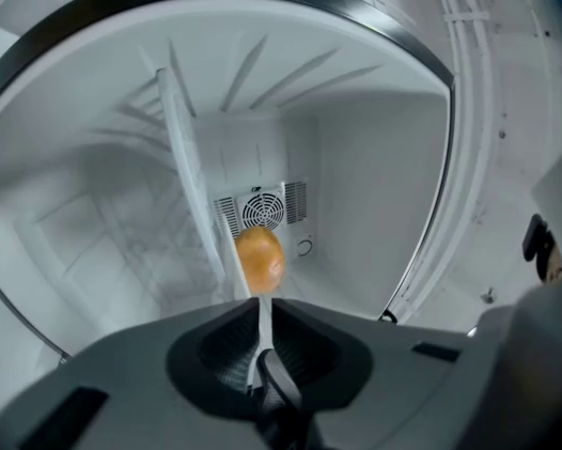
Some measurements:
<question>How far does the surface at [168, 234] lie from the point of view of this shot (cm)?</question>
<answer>The depth is 24.2 cm.</answer>
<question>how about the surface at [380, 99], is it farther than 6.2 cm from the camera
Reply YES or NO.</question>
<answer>YES</answer>
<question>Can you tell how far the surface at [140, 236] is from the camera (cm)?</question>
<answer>Approximately 21.8 cm.</answer>
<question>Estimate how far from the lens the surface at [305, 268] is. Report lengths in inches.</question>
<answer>It's roughly 15.5 in from the lens.</answer>
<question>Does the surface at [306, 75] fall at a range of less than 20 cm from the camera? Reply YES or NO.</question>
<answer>YES</answer>
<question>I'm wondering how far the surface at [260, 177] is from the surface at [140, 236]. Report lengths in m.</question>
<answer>The distance is about 0.234 m.</answer>
